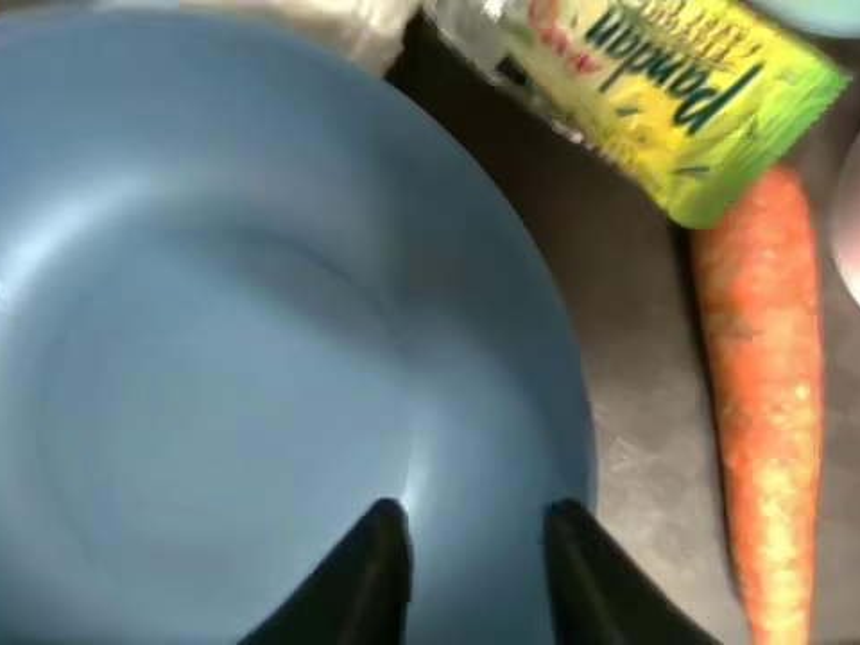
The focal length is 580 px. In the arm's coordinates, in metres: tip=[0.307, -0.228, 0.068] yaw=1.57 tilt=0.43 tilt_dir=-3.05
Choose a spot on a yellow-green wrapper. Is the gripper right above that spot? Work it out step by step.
Yellow-green wrapper: at (663, 81)
Going straight down, the gripper lands at: (477, 441)
Error right in the picture ≈ 0.047 m
Error up in the picture ≈ 0.095 m
Picture right, in the arm's axes = (cos(yaw), sin(yaw)) = (cos(1.57), sin(1.57)) = (0.001, 1.000)
Picture up, in the arm's axes = (-sin(yaw), cos(yaw)) = (-1.000, 0.001)
Move = error right × picture right + error up × picture up = 0.047 × (0.001, 1.000) + 0.095 × (-1.000, 0.001) = (-0.095, 0.047) m
Target = tip + move = (0.307, -0.228) + (-0.095, 0.047) = (0.212, -0.181) m
Distance to move = √((-0.095)² + 0.047²) = 0.106 m
Lined up (within 0.02 m)? 0.106 ≥ 0.02, so no
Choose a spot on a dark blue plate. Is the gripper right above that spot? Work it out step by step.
Dark blue plate: at (199, 341)
Going straight down, the gripper lands at: (477, 441)
Error right in the picture ≈ -0.082 m
Error up in the picture ≈ 0.026 m
Picture right, in the arm's axes = (cos(yaw), sin(yaw)) = (cos(1.57), sin(1.57)) = (0.001, 1.000)
Picture up, in the arm's axes = (-sin(yaw), cos(yaw)) = (-1.000, 0.001)
Move = error right × picture right + error up × picture up = -0.082 × (0.001, 1.000) + 0.026 × (-1.000, 0.001) = (-0.026, -0.082) m
Target = tip + move = (0.307, -0.228) + (-0.026, -0.082) = (0.281, -0.310) m
Distance to move = √((-0.026)² + (-0.082)²) = 0.086 m
Lined up (within 0.02 m)? 0.086 ≥ 0.02, so no
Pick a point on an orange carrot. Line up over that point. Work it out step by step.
Orange carrot: at (762, 395)
Going straight down, the gripper lands at: (477, 441)
Error right in the picture ≈ 0.071 m
Error up in the picture ≈ 0.016 m
Picture right, in the arm's axes = (cos(yaw), sin(yaw)) = (cos(1.57), sin(1.57)) = (0.001, 1.000)
Picture up, in the arm's axes = (-sin(yaw), cos(yaw)) = (-1.000, 0.001)
Move = error right × picture right + error up × picture up = 0.071 × (0.001, 1.000) + 0.016 × (-1.000, 0.001) = (-0.016, 0.071) m
Target = tip + move = (0.307, -0.228) + (-0.016, 0.071) = (0.291, -0.157) m
Distance to move = √((-0.016)² + 0.071²) = 0.073 m
Lined up before the move (within 0.02 m)? 0.073 ≥ 0.02, so no
